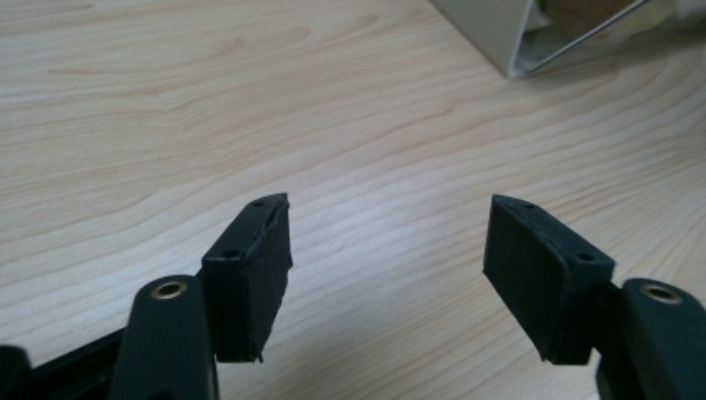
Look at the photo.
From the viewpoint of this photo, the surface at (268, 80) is 20.0 centimetres away.
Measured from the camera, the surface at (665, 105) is 22.3 centimetres away.
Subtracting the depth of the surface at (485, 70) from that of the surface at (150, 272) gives -8.7 centimetres.
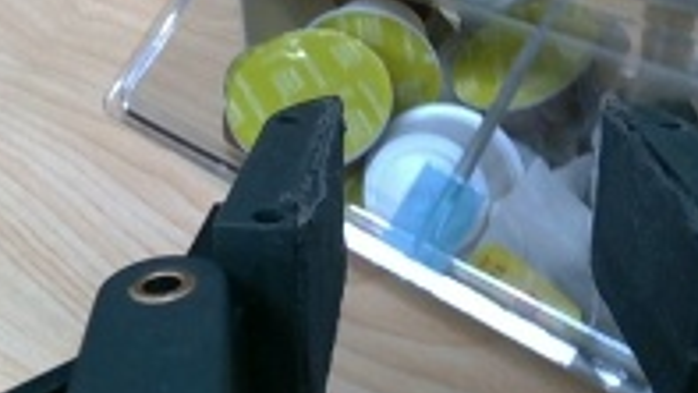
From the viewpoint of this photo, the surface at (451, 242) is 19.8 centimetres away.
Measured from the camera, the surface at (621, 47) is 22.4 centimetres away.
